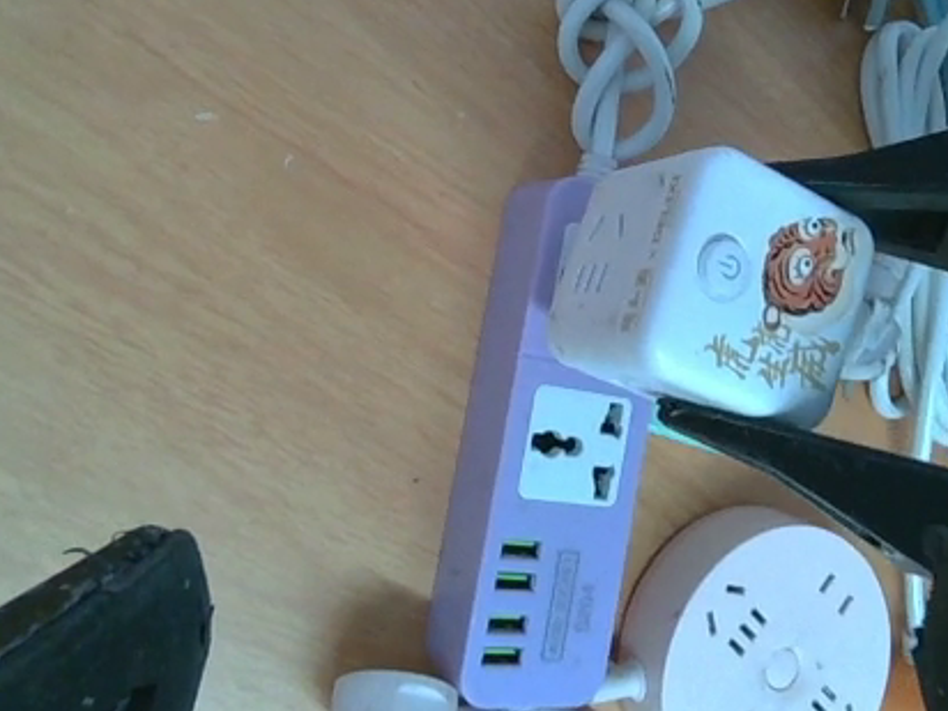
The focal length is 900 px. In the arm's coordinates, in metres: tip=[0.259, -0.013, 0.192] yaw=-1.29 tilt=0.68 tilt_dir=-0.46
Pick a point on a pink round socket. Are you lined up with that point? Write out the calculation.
Pink round socket: at (769, 643)
Where the gripper would land, going straight down: (250, 391)
Gap right in the image ~ 0.167 m
Gap up in the image ~ -0.090 m
Image right, in the arm's axes = (cos(yaw), sin(yaw)) = (cos(-1.29), sin(-1.29)) = (0.277, -0.961)
Image up, in the arm's axes = (-sin(yaw), cos(yaw)) = (0.961, 0.277)
Move = gap right * image right + gap up * image up = 0.167 * (0.277, -0.961) + (-0.090) * (0.961, 0.277) = (-0.040, -0.185) m
Target = tip + move = (0.259, -0.013) + (-0.040, -0.185) = (0.219, -0.198) m
Distance to move = sqrt((-0.040)**2 + (-0.185)**2) = 0.189 m
Lined up (within 0.02 m)? 0.189 >= 0.02, so no
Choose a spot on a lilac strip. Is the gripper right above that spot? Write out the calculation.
Lilac strip: at (539, 523)
Where the gripper would land, going straight down: (250, 391)
Gap right in the image ~ 0.077 m
Gap up in the image ~ -0.039 m
Image right, in the arm's axes = (cos(yaw), sin(yaw)) = (cos(-1.29), sin(-1.29)) = (0.277, -0.961)
Image up, in the arm's axes = (-sin(yaw), cos(yaw)) = (0.961, 0.277)
Move = gap right * image right + gap up * image up = 0.077 * (0.277, -0.961) + (-0.039) * (0.961, 0.277) = (-0.016, -0.085) m
Target = tip + move = (0.259, -0.013) + (-0.016, -0.085) = (0.243, -0.098) m
Distance to move = sqrt((-0.016)**2 + (-0.085)**2) = 0.086 m
Lined up (within 0.02 m)? 0.086 >= 0.02, so no
